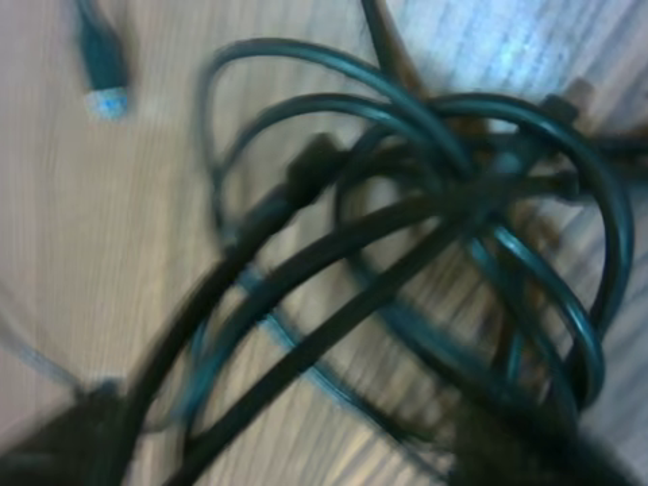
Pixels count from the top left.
How much farther the surface at (218,147) is than the surface at (517,173) from the camera: 0.07 meters.
In camera coordinates, the surface at (423,289) has a depth of 0.15 meters.
Seen from the camera, the surface at (116,185) lies at a depth of 0.21 meters.
The range from the camera to the surface at (371,182) is 0.14 meters.
With the surface at (388,362) set to zero depth, the surface at (85,162) sits at 0.05 meters.
The direct distance between the surface at (371,182) and the surface at (116,185) works out to 0.14 meters.
